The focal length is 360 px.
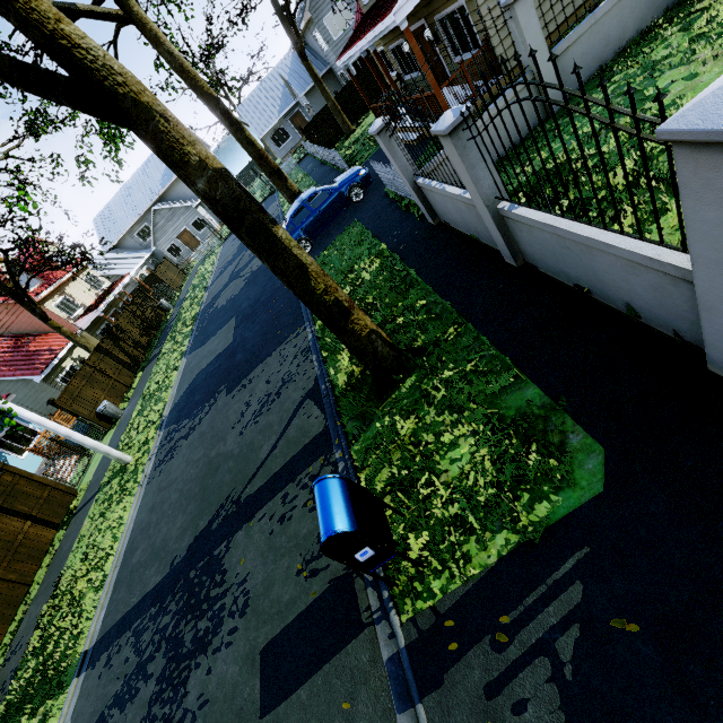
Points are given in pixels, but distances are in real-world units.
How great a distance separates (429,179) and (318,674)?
7.98 metres

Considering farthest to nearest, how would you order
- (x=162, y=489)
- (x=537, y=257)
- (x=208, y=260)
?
(x=208, y=260) → (x=162, y=489) → (x=537, y=257)

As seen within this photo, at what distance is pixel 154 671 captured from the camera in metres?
5.75

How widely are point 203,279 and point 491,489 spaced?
91.3ft

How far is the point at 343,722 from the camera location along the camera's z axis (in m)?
3.65

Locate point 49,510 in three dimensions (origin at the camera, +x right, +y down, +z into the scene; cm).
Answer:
(-1103, 525, 1277)

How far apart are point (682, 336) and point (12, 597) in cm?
1672

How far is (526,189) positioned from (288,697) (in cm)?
867

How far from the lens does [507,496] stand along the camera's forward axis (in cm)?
384

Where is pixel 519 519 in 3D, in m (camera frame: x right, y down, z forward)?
(1.60, 1.60, 3.67)

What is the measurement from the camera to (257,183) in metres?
46.4

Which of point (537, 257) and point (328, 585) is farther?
point (537, 257)

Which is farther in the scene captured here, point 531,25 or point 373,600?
point 531,25

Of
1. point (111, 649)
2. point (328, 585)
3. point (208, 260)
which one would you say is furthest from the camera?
point (208, 260)

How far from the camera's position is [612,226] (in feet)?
16.6

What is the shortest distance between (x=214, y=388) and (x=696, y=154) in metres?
12.0

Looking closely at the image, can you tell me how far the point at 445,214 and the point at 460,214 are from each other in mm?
944

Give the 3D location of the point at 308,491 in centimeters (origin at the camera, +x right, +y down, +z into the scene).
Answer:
(-87, 217, 600)

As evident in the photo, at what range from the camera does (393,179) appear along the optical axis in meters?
10.3

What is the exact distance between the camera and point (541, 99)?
3.02 metres

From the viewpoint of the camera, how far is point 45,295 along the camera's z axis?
24266 mm

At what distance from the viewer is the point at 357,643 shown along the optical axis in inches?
159

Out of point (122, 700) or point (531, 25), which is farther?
point (531, 25)
